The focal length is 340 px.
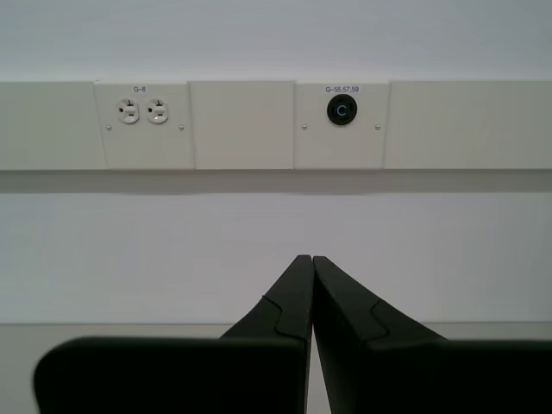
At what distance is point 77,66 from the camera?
17.70 inches

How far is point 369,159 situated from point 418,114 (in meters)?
0.085

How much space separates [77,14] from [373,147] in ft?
1.397

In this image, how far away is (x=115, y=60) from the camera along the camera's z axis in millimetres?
447

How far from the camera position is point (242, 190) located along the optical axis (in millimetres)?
518

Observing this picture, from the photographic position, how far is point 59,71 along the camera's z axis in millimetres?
451

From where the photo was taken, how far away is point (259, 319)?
64mm

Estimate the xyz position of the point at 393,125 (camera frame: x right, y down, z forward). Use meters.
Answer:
(0.145, -0.110, 0.441)

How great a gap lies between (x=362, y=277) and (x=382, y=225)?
0.098 m

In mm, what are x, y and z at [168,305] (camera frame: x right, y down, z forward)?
(-202, 169, 587)

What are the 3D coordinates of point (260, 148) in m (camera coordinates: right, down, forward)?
(-0.031, -0.081, 0.450)

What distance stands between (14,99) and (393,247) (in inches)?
22.74

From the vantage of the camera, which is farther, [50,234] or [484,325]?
[484,325]

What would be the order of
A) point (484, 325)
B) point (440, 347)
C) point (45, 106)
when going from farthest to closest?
point (484, 325) → point (45, 106) → point (440, 347)

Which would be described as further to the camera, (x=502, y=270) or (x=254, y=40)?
(x=502, y=270)

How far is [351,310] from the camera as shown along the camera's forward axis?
69mm

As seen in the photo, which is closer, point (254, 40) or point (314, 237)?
point (254, 40)

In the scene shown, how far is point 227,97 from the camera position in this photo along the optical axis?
0.425 meters

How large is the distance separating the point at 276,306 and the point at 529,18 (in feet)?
1.798

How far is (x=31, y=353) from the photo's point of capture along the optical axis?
21.06 inches

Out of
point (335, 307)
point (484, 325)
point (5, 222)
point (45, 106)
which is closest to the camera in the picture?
point (335, 307)

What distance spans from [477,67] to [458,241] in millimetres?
265

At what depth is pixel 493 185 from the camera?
20.23 inches
